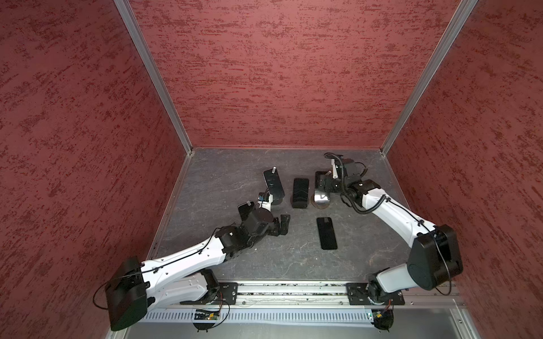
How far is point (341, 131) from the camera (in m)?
1.167
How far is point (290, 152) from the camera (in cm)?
122.2
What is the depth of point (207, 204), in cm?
99.7
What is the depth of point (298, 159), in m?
1.187
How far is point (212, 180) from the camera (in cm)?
109.1
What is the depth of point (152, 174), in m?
0.909
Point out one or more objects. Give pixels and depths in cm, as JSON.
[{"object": "white-edged black phone", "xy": [328, 239], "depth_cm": 88.5}, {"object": "black phone on wooden stand", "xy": [300, 186], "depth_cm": 95.1}]
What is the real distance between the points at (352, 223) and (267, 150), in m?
0.612
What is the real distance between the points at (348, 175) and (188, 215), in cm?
74.0
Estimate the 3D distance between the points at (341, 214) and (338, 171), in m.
0.363
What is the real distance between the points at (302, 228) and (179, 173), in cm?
76.1
